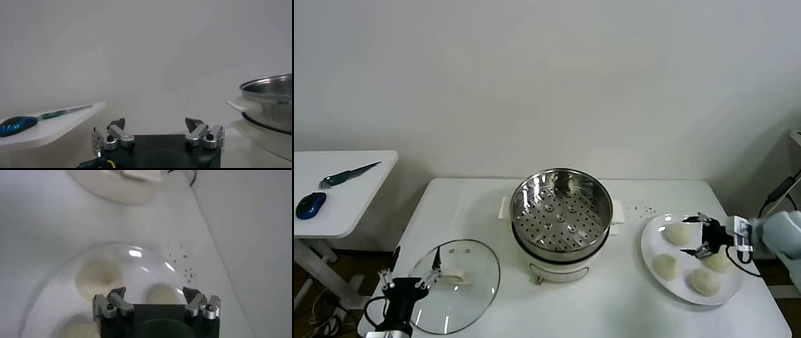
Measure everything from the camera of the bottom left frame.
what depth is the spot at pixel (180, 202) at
Around 43.9 cm
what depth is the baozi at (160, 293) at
Around 33.1 cm
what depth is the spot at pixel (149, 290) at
Around 32.3 cm
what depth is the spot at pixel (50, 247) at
Around 27.3 cm
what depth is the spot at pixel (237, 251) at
Around 43.3 cm
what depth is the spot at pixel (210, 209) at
Around 48.3 cm
